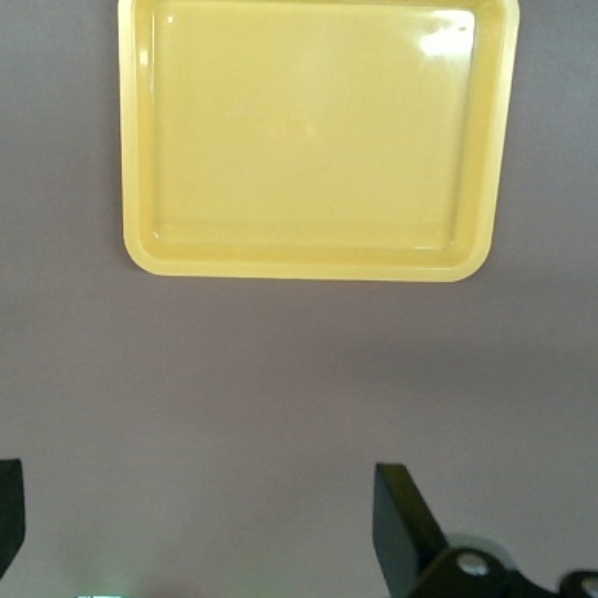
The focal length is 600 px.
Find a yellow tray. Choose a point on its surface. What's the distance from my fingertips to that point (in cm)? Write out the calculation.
Where the fingertips would meet: pixel (205, 476), depth: about 16.4 cm
Yellow tray: pixel (313, 111), depth: about 53.6 cm
Ahead = object depth - fingertip depth = 53.6 - 16.4 = 37.2 cm
Right of the fingertips: about 7.3 cm
Down from the fingertips: about -19.3 cm
Distance = sqrt(ahead^2 + right^2 + down^2) = sqrt(37.2^2 + 7.3^2 + (-19.3)^2) = 42.5 cm
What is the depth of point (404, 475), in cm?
13.7
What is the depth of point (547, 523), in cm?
63.8
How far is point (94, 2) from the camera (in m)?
0.514
